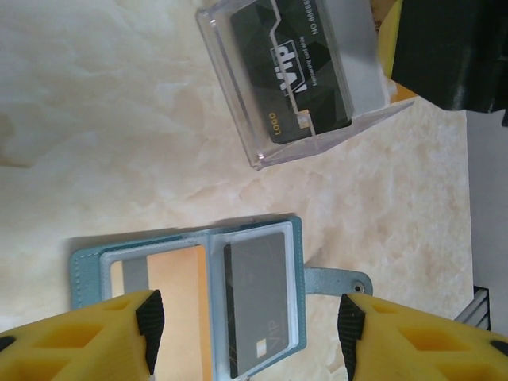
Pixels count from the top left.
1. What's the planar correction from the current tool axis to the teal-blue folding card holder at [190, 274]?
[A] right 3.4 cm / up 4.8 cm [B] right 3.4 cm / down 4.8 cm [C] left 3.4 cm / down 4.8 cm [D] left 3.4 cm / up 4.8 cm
C
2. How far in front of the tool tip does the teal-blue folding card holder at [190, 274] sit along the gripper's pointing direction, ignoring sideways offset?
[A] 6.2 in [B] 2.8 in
B
